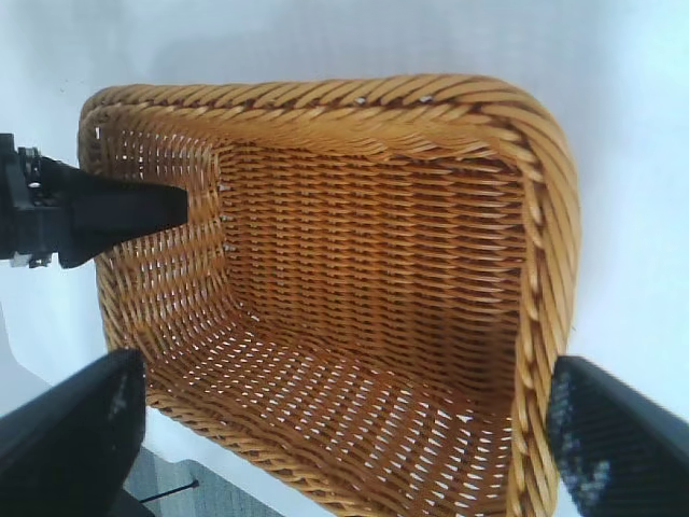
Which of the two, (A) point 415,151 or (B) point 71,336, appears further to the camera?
(B) point 71,336

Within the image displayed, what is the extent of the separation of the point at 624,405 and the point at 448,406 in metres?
0.197

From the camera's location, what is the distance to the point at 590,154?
234 millimetres

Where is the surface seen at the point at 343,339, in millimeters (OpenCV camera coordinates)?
(-3, 56, 331)

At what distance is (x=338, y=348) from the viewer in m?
0.333

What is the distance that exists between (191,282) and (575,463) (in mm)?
302

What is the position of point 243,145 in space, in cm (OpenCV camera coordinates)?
(-6.5, -6.3, 34.4)

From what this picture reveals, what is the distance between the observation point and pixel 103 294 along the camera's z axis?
0.344 m

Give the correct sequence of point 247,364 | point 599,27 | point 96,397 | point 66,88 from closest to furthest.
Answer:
point 96,397 → point 599,27 → point 247,364 → point 66,88

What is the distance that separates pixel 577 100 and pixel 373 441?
18.2cm

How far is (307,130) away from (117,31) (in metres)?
0.252

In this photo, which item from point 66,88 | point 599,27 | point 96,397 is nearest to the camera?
point 96,397

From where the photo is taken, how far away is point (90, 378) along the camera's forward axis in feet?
0.330

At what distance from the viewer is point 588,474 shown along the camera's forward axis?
10.5 cm

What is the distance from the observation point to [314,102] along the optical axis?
8.12 inches

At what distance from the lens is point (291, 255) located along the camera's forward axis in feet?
1.122

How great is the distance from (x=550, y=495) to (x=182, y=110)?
214mm

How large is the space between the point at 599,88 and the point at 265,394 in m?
0.229

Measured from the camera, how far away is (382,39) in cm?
28.2

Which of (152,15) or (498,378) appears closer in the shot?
(498,378)

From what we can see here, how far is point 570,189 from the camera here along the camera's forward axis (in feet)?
0.523

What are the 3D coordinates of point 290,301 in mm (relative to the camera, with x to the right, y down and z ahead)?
(-37, 35, 352)

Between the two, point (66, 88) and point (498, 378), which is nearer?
point (498, 378)
